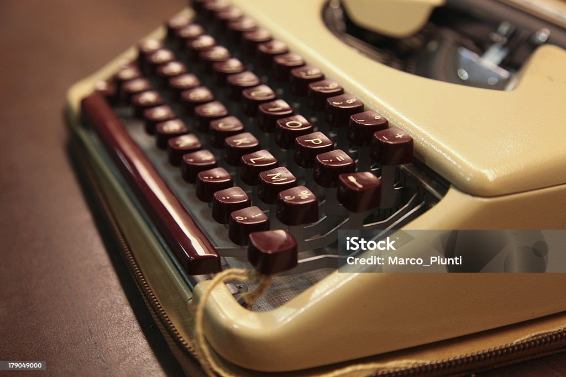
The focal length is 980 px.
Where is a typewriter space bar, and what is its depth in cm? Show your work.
Position in the image: (152, 191)
Edges: (87, 97), (209, 272)
Span in the image = sqrt((209 - 87)**2 + (272 - 97)**2) = 213 px
Actual span ~ 9.4 cm
Depth = focal length * actual span / span in the image = 980 * 9.4 / 213 = 43.2 cm
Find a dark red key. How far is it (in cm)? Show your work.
Position in the image: (272, 251)
Edges: (248, 249), (297, 254)
Span in the image = sqrt((297 - 248)**2 + (254 - 249)**2) = 49 px
Actual span ~ 1.8 cm
Depth = focal length * actual span / span in the image = 980 * 1.8 / 49 = 36.0 cm
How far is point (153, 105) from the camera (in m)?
0.512
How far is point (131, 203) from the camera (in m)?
0.460
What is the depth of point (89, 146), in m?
0.522
